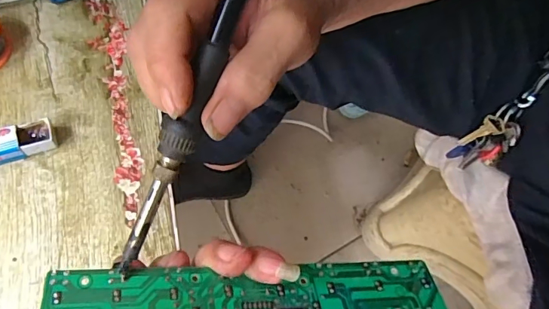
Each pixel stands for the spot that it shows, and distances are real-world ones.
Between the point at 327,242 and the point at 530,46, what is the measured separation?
49.1cm

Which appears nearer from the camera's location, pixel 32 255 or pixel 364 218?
pixel 32 255

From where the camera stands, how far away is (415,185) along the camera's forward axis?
75.3cm

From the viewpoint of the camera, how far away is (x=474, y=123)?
1.585 ft

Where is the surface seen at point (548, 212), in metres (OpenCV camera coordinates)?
(0.261, 0.052, 0.472)

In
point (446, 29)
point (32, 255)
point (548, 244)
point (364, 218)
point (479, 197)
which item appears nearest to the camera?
point (32, 255)

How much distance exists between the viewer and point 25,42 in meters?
0.343

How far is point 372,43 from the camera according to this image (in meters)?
0.367

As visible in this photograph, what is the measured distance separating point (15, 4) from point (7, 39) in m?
0.037

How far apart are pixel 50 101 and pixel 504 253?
517mm

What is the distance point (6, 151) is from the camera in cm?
29.1

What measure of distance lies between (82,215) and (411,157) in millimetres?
727

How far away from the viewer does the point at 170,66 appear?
0.606 ft

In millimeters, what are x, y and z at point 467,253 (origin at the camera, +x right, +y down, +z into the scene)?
(263, 133, 669)

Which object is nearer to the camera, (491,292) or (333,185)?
(491,292)

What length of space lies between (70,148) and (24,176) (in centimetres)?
3.9

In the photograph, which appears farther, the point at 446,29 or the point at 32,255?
the point at 446,29

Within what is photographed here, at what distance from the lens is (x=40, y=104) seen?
0.326 meters

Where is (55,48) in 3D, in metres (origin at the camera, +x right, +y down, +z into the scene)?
(-0.188, -0.091, 0.343)

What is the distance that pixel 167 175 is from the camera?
207 millimetres

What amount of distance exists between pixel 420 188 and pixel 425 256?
10.4 cm

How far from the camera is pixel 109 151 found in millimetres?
323

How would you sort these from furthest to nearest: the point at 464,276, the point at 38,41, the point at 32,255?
1. the point at 464,276
2. the point at 38,41
3. the point at 32,255
